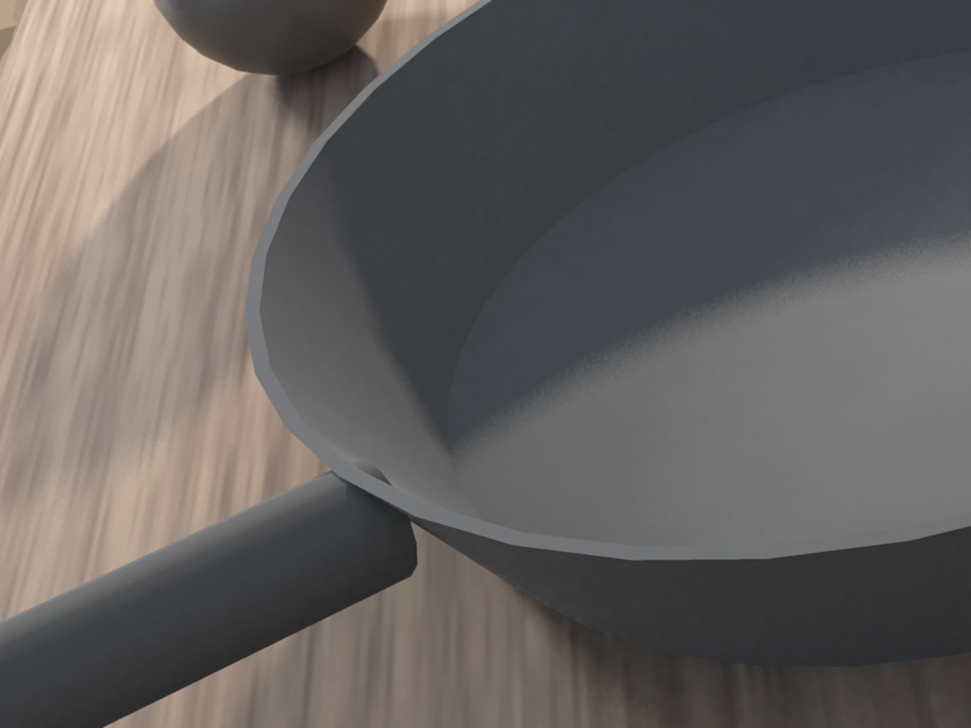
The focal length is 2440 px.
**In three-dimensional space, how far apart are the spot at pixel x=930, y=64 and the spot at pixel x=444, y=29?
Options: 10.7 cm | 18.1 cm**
10.7 cm

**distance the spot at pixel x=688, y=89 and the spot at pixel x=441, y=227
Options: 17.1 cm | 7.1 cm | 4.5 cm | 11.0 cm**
7.1 cm

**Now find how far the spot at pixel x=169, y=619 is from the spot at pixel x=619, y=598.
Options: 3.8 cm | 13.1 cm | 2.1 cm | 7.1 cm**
7.1 cm

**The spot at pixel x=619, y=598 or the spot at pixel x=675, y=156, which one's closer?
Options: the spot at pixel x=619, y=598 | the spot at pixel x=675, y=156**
the spot at pixel x=619, y=598

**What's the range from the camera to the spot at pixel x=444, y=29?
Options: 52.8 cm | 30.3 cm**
52.8 cm

